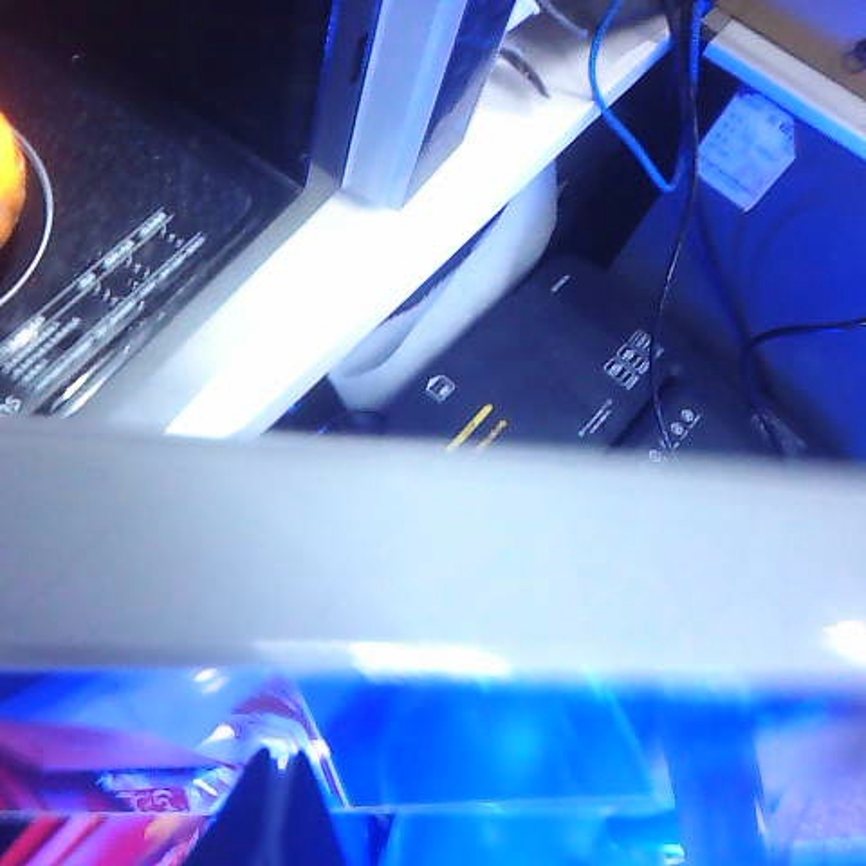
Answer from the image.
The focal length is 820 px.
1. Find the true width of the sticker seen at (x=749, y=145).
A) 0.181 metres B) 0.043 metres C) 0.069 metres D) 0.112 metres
C)
